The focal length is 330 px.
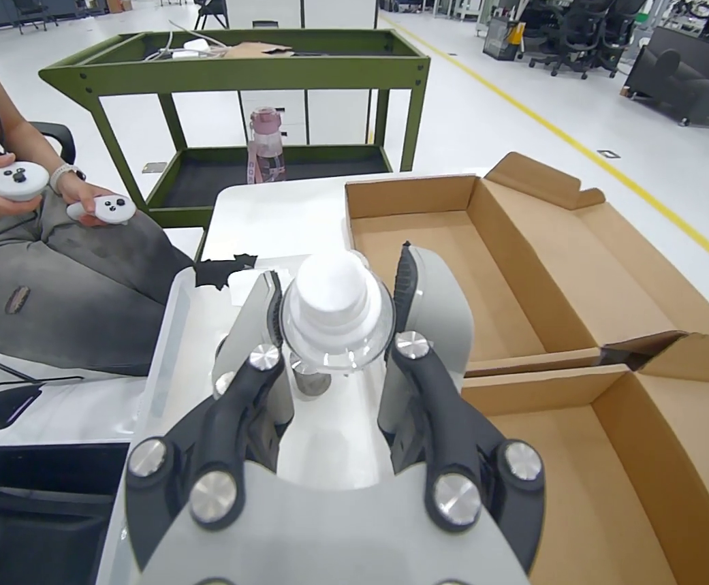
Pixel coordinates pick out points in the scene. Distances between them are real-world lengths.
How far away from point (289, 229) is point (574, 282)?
1.321ft

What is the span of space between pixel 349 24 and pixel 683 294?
1944 mm

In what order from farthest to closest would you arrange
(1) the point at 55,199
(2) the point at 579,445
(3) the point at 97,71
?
(1) the point at 55,199
(3) the point at 97,71
(2) the point at 579,445

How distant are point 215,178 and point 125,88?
1.282ft

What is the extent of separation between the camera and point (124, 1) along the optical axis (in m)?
4.161

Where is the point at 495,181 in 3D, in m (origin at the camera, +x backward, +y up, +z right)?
(-0.502, 0.175, 0.221)

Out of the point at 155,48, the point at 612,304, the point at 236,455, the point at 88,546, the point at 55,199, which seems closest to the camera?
the point at 236,455

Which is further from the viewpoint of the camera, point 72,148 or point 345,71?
point 72,148

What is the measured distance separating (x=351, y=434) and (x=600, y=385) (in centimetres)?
24.1

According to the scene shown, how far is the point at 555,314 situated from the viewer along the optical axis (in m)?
0.353

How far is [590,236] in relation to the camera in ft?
1.655

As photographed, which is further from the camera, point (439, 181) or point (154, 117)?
point (154, 117)

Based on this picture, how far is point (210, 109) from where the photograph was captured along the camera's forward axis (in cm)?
238.3

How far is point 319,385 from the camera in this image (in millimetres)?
330

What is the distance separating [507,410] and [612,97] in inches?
156.22

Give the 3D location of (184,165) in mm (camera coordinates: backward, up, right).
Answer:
(-999, 402, -545)

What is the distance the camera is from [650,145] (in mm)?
2160

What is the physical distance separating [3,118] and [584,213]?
3.761ft

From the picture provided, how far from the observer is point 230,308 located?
0.378 metres

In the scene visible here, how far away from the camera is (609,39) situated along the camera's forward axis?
3.030 meters

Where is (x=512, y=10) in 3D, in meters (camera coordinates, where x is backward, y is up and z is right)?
(-3.423, 3.262, 1.832)

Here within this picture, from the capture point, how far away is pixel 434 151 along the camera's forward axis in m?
1.975
